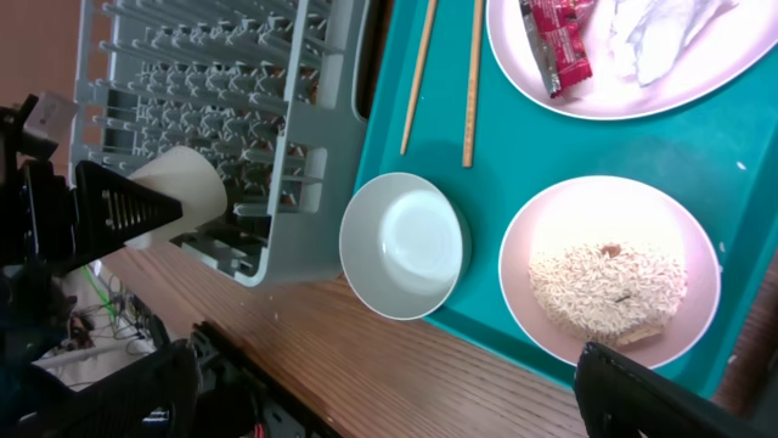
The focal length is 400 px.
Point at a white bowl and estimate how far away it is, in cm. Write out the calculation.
Pixel: (404, 226)
Edges: (356, 291), (447, 199)
Apparent size = √((447 − 356)² + (291 − 199)²) = 129 px
Real size ≈ 11.1 cm
Distance = focal length × real size / apparent size = 400 × 11.1 / 129 = 34.4 cm
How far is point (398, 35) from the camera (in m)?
0.37
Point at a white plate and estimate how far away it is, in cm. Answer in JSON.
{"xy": [738, 37], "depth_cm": 22.4}
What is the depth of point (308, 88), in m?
0.34
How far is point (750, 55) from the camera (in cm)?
22.0
